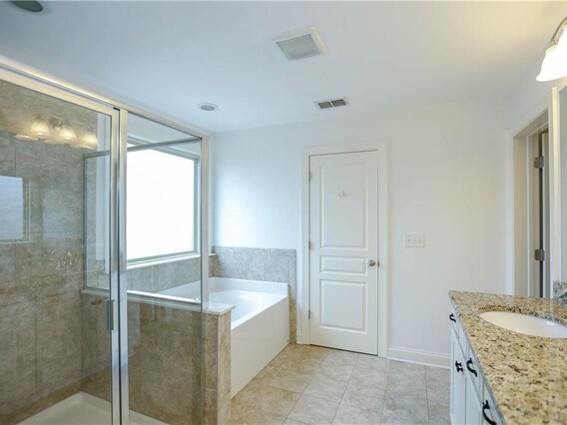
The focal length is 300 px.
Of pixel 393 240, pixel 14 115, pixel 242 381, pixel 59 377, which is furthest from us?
pixel 393 240

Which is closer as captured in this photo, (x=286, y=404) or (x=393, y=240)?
(x=286, y=404)

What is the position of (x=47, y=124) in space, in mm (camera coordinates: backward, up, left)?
(-1783, 527, 1407)

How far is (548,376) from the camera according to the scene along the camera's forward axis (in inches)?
33.5

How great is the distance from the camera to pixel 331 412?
2061 millimetres

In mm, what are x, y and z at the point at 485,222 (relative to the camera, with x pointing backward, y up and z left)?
(-2558, -92, -1774)

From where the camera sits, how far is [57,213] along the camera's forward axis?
6.32 feet

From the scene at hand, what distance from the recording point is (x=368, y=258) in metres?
2.93

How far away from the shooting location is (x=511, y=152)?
7.84ft

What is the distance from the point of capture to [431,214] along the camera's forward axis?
8.94 feet

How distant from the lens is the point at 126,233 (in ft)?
5.71

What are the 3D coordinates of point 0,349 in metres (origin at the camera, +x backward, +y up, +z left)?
(-1.71, -0.78, 1.61)

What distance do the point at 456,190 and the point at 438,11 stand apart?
64.0 inches

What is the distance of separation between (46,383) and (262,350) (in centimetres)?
153

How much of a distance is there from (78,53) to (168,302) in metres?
1.68

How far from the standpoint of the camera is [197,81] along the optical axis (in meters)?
2.27

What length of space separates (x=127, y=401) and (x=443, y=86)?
311 centimetres

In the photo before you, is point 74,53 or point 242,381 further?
point 242,381

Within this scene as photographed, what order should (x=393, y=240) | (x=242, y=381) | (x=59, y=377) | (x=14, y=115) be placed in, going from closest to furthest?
(x=14, y=115), (x=59, y=377), (x=242, y=381), (x=393, y=240)

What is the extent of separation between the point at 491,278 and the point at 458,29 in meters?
2.03

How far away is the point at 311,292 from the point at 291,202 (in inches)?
39.5

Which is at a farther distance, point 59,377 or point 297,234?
point 297,234

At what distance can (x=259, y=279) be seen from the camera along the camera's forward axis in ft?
11.1
